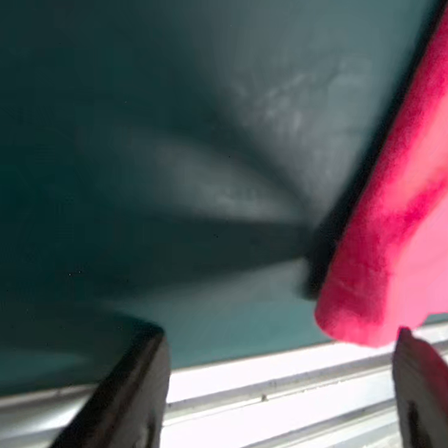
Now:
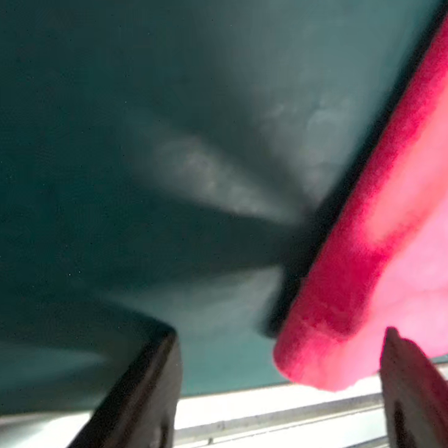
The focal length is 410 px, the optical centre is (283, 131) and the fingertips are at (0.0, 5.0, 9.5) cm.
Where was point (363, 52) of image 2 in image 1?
[376, 14]
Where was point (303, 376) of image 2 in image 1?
[345, 334]
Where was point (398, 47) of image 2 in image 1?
[418, 2]
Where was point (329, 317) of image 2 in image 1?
[366, 277]
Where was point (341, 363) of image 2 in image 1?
[382, 320]
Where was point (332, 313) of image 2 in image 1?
[368, 273]
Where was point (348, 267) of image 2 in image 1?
[381, 228]
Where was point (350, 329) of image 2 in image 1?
[388, 288]
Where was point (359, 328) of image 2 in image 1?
[397, 286]
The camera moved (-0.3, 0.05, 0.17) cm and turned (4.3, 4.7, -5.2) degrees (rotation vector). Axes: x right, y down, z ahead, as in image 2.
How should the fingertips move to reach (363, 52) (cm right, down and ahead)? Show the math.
Match in image 1: (376, 14)
Lens distortion: small, but non-square pixels can throw off triangulation
Depth by eye ≈ 8.2 cm
Right of the camera = (x - centre x) · depth / focal length = (363 - 283) · 8.2 / 410 = 1.6 cm
Down from the camera = (y - centre y) · depth / focal length = (52 - 131) · 8.2 / 410 = -1.6 cm
From the fingertips = (right, down, depth) - fingertips = (1.6, -1.6, 8.2) - (0.0, 5.0, 9.5) = (1.6, -6.6, -1.3) cm
Would closing now pinch that exact spot? no
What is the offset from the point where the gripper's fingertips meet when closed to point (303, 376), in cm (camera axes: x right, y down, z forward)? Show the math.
Match in image 1: (345, 334)
Lens distortion: small, but non-square pixels can throw off triangulation
Depth by eye ≈ 10.6 cm
Right of the camera ≈ 0.5 cm
Down from the camera ≈ 5.9 cm
From the fingertips = (right, down, depth) - fingertips = (0.5, 5.9, 10.6) - (0.0, 5.0, 9.5) = (0.5, 0.9, 1.1) cm
Would closing now pinch that exact spot? maybe
